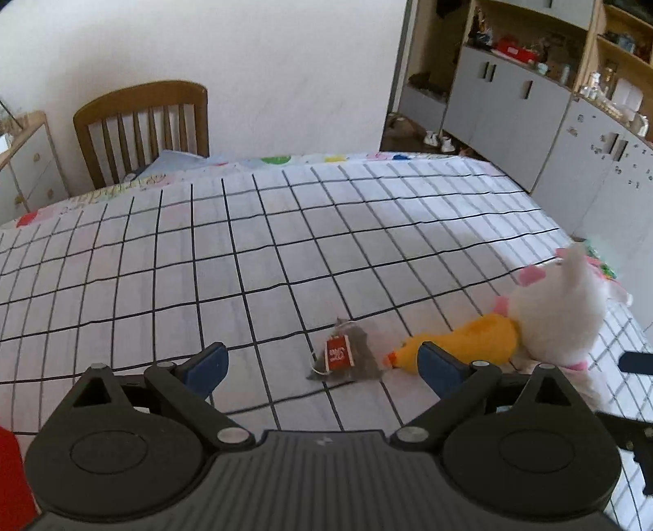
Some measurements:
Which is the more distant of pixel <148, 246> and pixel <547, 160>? Pixel <547, 160>
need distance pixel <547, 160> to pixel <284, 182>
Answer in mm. 1950 mm
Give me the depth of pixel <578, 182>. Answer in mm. 1305 mm
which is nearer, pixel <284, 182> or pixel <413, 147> Pixel <284, 182>
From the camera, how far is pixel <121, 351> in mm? 190 mm
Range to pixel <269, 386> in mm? 191 mm
